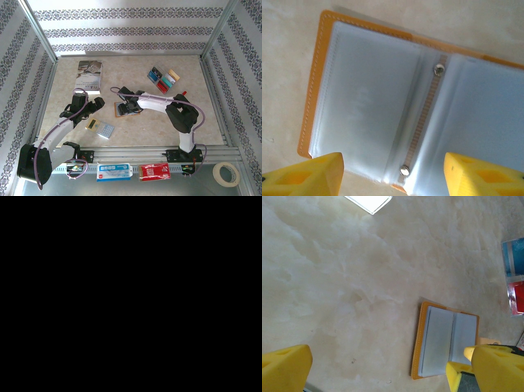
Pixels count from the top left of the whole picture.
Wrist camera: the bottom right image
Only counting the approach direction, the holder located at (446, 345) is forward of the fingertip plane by 11.7 cm.
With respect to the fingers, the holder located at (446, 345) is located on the right.
